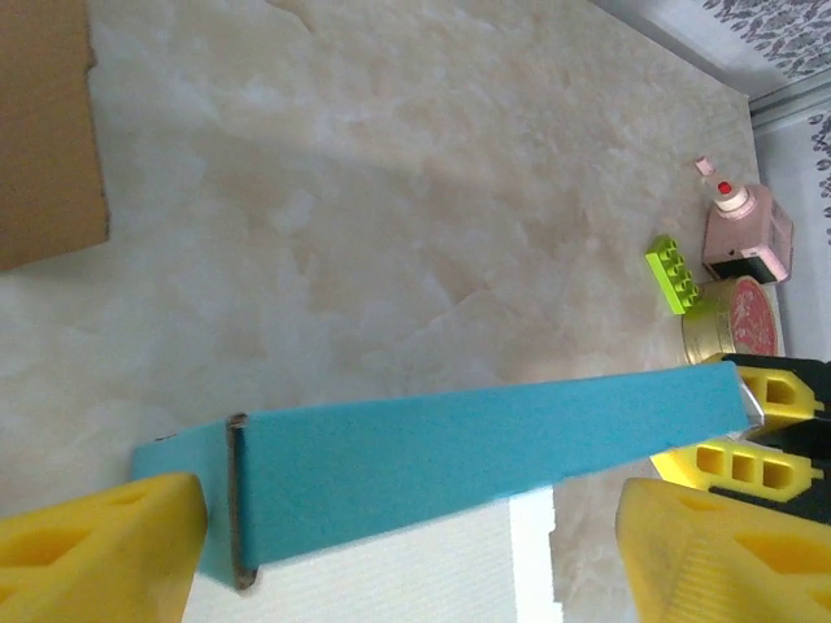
Which direction, right or left, would a camera pan that heads away from the green block at x=682, y=292?
left
Is less or more of the brown cardboard at x=53, y=204 found on the photo's right half than on its left half?
less
